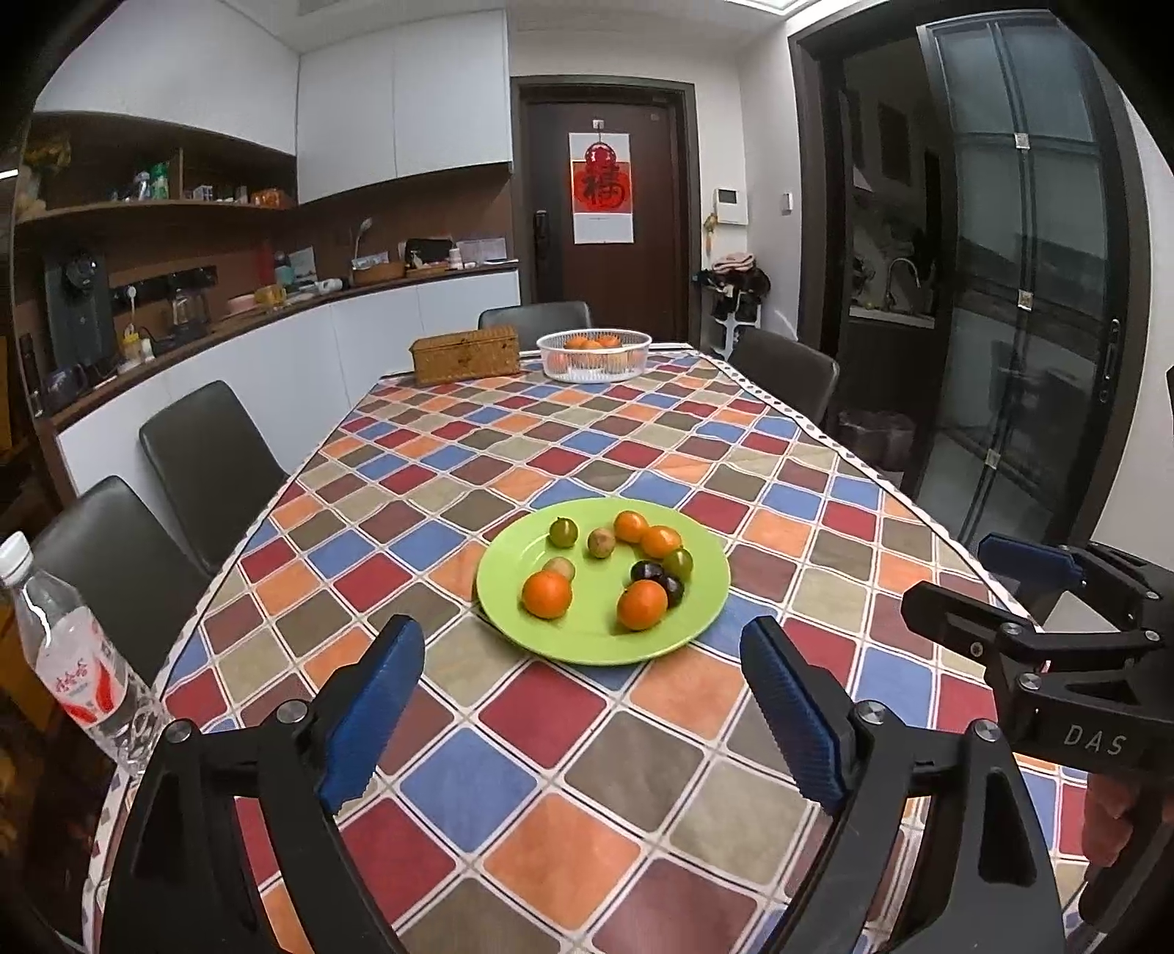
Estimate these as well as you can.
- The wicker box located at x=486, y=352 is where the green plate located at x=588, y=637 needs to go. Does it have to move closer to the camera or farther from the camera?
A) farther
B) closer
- A
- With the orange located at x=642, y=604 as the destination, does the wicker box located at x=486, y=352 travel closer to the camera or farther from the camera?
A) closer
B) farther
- A
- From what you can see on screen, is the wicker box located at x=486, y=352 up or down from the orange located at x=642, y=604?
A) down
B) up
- B
